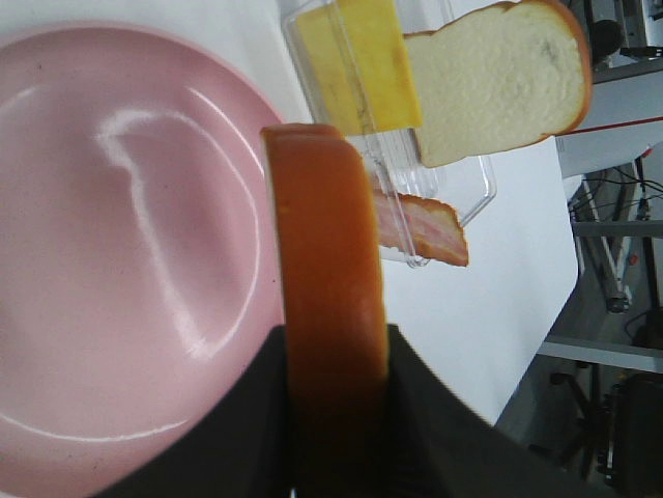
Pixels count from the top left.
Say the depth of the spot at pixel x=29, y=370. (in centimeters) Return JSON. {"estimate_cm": 21.2}
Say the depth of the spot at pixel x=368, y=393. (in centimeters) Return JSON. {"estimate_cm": 8.8}
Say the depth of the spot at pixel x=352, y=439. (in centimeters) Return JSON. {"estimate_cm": 8.8}
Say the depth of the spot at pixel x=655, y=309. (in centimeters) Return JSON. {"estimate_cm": 344.4}
